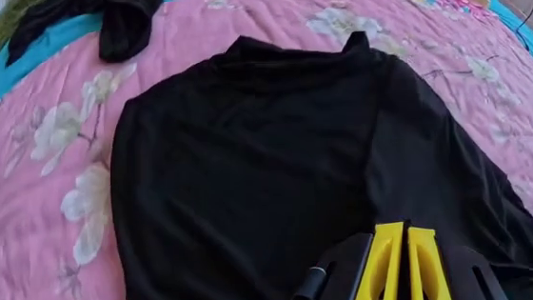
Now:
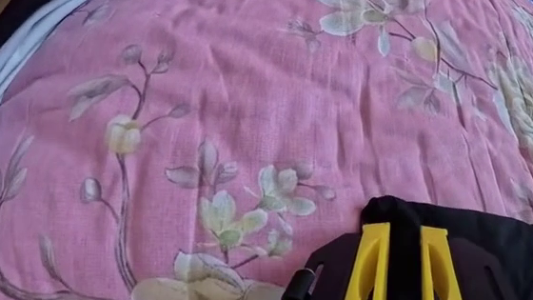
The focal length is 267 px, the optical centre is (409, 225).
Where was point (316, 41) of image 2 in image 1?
[78, 284]
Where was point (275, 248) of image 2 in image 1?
out of view
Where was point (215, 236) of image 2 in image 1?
out of view
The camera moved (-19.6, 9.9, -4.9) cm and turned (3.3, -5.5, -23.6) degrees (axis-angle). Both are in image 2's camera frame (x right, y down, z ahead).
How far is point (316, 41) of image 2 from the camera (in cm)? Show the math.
Match in image 1: (78, 284)
Lens distortion: too large to triangulate
Estimated depth ≈ 19.1 cm
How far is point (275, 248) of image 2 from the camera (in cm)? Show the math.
Match in image 1: out of view, so can't triangulate
Estimated depth ≈ 14.2 cm
